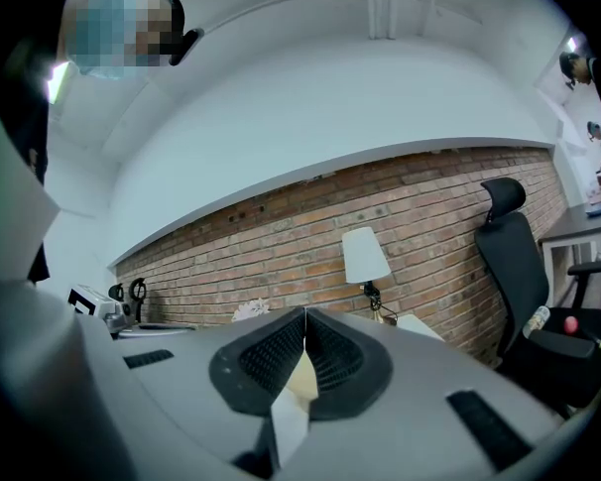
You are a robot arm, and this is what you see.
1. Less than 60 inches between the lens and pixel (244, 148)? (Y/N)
Y
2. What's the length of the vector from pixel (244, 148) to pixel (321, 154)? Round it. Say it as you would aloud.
sixteen inches
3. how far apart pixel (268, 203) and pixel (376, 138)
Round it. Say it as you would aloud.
twenty-three inches
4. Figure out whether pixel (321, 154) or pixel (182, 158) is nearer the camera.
pixel (321, 154)
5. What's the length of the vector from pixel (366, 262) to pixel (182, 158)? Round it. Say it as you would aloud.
forty-eight inches
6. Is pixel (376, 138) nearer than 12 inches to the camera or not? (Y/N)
N
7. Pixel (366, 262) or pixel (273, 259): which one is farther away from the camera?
pixel (273, 259)
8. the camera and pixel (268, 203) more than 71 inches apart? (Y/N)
N
